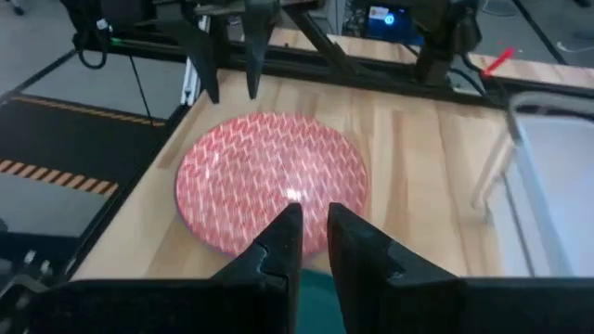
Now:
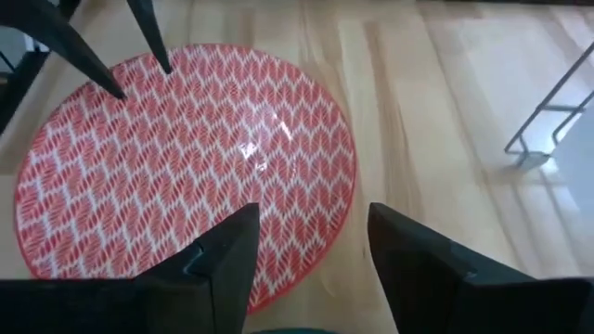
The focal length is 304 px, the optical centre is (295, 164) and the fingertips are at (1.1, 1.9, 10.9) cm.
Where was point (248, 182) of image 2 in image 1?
[300, 195]
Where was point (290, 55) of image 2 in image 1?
[338, 124]
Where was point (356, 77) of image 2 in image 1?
[380, 144]
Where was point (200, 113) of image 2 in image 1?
[276, 152]
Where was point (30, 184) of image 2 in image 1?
[183, 173]
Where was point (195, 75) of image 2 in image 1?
[277, 130]
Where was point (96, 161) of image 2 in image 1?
[215, 169]
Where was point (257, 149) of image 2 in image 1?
[308, 179]
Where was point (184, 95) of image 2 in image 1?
[268, 140]
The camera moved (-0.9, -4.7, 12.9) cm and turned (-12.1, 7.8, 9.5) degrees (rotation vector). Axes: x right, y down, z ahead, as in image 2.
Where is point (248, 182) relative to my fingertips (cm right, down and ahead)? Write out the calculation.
Same point in image 1: (300, 195)
Lens distortion: small
Without the rotation = (300, 195) rotated by (12.1, -7.8, -9.5) degrees = (258, 133)
Disparity in y = 133 - 182 = -49 px
Pixels from centre = 133 - 164 = -31 px
Depth = (focal length * move down - pixels from centre * move ahead) / disparity = (304 * (-4.7) - (-31) * 12.9) / (-49) = (-1428.8 - (-399.9)) / (-49) = -1028.9 / (-49) = 21.0 cm
Right of the camera = (x - centre x) * depth / focal length = (248 - 295) * 21.0 / 304 = -3.2 cm
Down from the camera = (y - centre y) * depth / focal length = (182 - 164) * 21.0 / 304 = 1.2 cm
Offset = (right, down, depth) - fingertips = (-3.2, 1.2, 21.0) - (1.1, 1.9, 10.9) = (-4.3, -0.7, 10.1) cm
Between the fingers? no
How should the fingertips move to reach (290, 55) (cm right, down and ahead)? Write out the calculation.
Same point in image 1: (338, 124)
Lens distortion: small
Without the rotation = (338, 124) rotated by (12.1, -7.8, -9.5) degrees = (285, 53)
Disparity in x = 285 - 290 = -5 px, too small to triangulate
Depth: about 28.7 cm
Right of the camera = (x - centre x) * depth / focal length = (290 - 295) * 28.7 / 304 = -0.5 cm
Down from the camera = (y - centre y) * depth / focal length = (55 - 164) * 28.7 / 304 = -10.3 cm
Offset = (right, down, depth) - fingertips = (-0.5, -10.3, 28.7) - (1.1, 1.9, 10.9) = (-1.6, -12.2, 17.8) cm
Between the fingers? no
